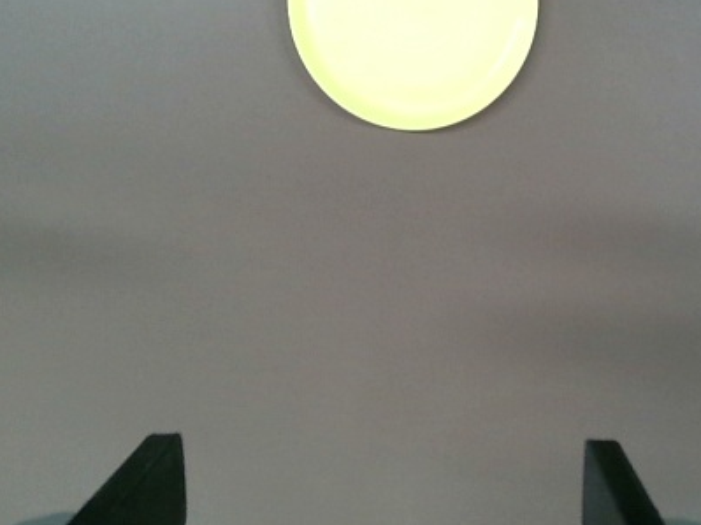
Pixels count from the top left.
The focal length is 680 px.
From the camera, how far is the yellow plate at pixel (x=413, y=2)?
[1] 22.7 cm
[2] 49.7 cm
2

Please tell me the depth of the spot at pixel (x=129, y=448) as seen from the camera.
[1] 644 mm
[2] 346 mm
1

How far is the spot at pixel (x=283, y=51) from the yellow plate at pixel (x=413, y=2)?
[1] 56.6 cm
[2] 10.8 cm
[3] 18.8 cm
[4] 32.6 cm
2

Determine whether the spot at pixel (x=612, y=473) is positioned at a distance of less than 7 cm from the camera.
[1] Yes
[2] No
2

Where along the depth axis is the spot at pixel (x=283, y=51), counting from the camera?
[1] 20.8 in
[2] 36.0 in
1

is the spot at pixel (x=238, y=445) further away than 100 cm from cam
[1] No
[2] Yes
1

